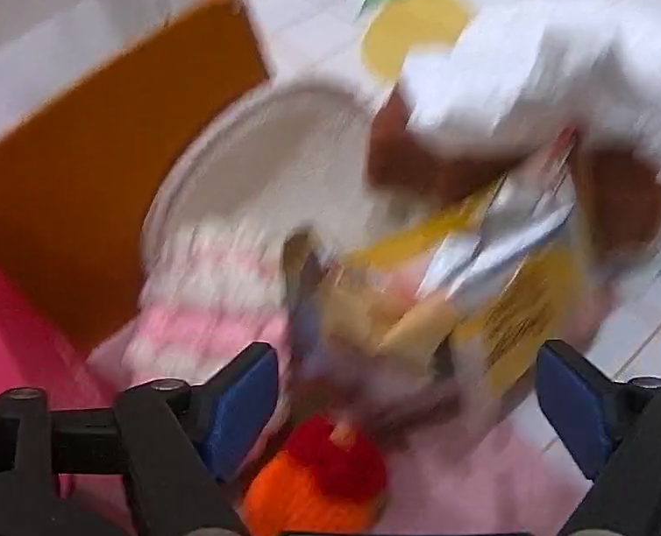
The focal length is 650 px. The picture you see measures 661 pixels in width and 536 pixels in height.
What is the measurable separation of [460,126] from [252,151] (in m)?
0.10

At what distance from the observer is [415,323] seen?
0.18m

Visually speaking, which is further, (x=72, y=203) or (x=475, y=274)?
(x=72, y=203)

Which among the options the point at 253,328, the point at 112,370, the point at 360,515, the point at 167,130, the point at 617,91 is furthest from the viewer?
the point at 112,370

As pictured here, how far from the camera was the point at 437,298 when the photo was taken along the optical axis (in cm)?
17.8

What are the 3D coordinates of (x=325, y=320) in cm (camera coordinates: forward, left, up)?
(18.2, 0.1, -1.5)

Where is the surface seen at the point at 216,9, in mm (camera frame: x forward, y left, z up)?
(220, 43, 92)

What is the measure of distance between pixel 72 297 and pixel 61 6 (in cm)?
21.9

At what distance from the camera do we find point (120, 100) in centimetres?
22.0

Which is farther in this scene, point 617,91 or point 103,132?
point 103,132

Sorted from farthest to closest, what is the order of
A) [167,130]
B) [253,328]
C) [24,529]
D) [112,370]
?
[112,370]
[167,130]
[253,328]
[24,529]

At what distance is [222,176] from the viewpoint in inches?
10.10

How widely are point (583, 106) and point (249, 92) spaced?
0.13 m

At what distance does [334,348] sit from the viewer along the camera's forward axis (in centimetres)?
18.5

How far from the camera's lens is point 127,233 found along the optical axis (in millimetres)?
256

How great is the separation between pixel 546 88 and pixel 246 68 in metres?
0.12

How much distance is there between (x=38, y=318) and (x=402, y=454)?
0.453 feet

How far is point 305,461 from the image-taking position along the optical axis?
19.3 cm

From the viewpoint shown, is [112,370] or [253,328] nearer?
[253,328]

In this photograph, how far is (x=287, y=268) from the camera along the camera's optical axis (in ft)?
0.59

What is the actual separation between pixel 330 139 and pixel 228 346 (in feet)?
0.36

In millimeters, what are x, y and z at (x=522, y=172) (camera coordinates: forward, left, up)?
(185, -56, 28)

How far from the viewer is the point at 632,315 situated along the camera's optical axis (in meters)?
0.23
